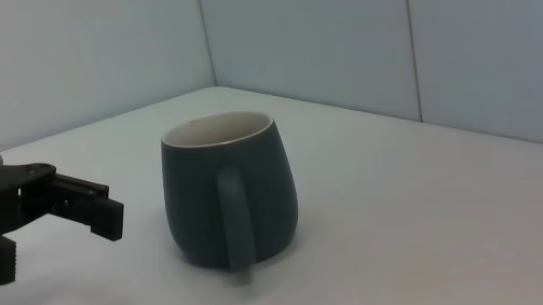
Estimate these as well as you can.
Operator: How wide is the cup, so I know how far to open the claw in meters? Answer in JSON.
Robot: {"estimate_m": 0.089}
